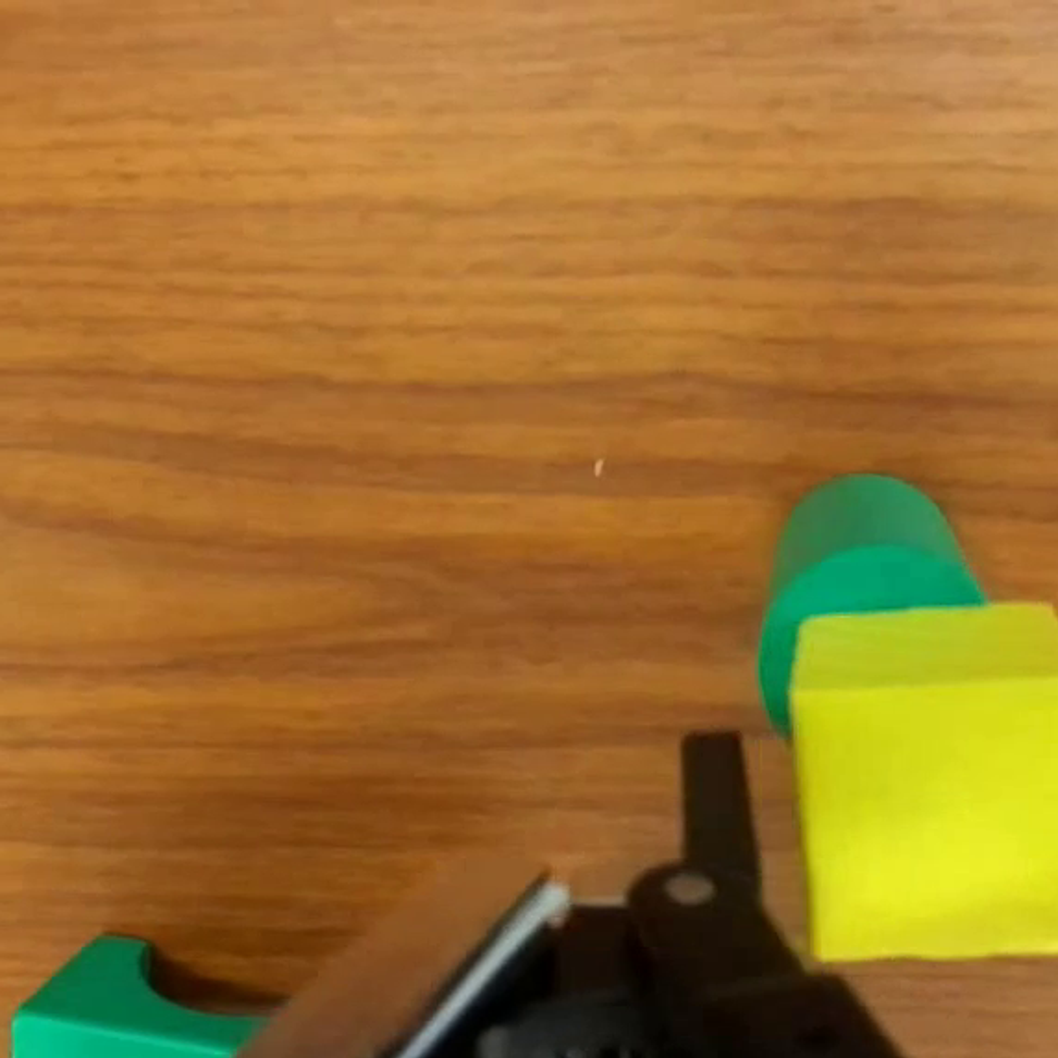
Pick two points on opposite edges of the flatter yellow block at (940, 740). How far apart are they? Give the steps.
Real size ~ 3.9 cm
Opposite edges: (936, 610), (949, 957)
Size in pixels = sqrt((949 - 936)**2 + (957 - 610)**2) = 347 px
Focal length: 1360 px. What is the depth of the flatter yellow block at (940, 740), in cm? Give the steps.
Distance = focal length * real size / size in pixels = 1360 * 3.9 / 347 = 15.3 cm
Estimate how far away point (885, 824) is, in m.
0.14
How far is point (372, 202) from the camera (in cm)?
21.8
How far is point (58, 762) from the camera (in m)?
0.25
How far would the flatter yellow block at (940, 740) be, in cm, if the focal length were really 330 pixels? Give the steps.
Distance = focal length * real size / size in pixels = 330 * 3.9 / 347 = 3.7 cm
